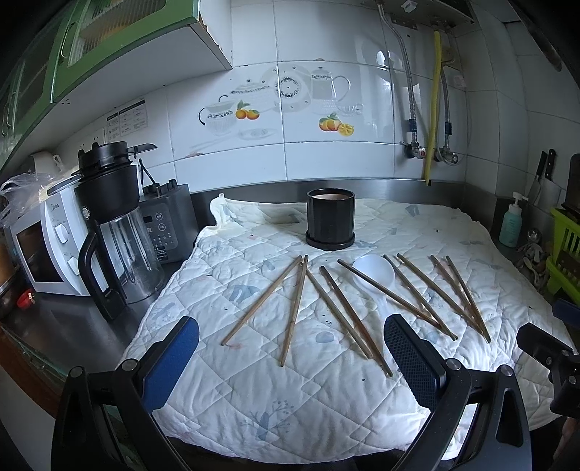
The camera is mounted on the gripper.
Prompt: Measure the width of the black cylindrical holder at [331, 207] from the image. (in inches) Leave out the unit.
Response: 3.9

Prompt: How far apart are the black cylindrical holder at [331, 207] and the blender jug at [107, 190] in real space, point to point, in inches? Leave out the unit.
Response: 16.4

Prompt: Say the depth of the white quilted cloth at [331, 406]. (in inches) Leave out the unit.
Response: 7.4

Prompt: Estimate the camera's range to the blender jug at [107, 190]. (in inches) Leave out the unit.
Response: 10.5

